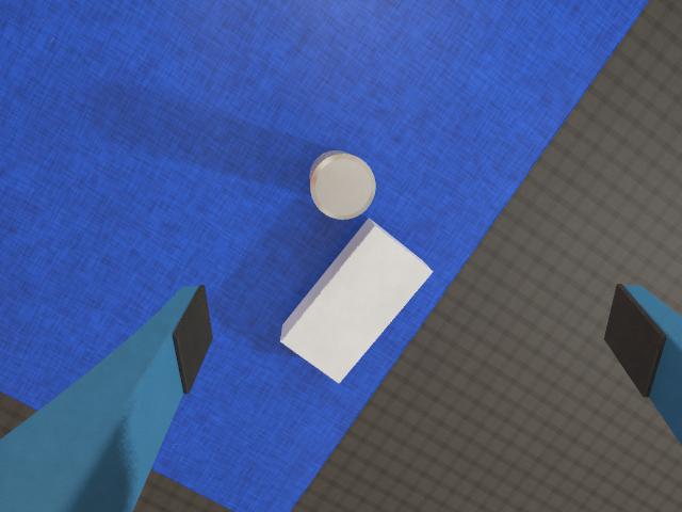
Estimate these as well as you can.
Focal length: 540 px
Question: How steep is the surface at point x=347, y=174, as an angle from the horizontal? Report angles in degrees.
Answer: ~0°

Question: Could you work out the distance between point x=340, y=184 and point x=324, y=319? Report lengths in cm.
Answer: ~16.3 cm

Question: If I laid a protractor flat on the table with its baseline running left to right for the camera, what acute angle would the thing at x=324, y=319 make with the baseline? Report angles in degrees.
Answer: ~51°

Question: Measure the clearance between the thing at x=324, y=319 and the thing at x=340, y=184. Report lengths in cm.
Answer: ~3.0 cm

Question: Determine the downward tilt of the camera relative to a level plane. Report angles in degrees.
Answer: ~77°

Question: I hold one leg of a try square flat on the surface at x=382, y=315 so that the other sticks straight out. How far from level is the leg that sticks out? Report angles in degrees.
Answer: ~90°

